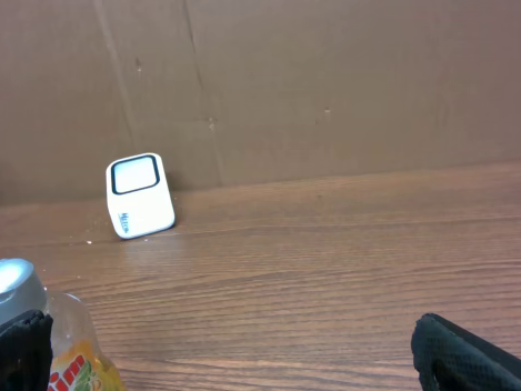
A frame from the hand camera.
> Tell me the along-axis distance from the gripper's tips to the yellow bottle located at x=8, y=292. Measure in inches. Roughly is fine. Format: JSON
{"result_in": 3}
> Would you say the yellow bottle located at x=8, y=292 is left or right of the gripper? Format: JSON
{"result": "left"}
